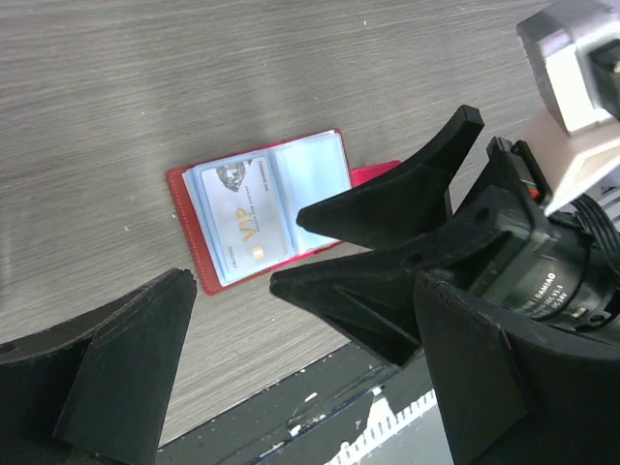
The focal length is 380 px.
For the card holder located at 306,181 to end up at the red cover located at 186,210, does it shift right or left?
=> Left.
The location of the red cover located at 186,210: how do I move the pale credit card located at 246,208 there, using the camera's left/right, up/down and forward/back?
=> Left 4.4 cm, down 0.2 cm, back 1.1 cm.
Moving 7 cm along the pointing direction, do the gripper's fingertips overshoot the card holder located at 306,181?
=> No.
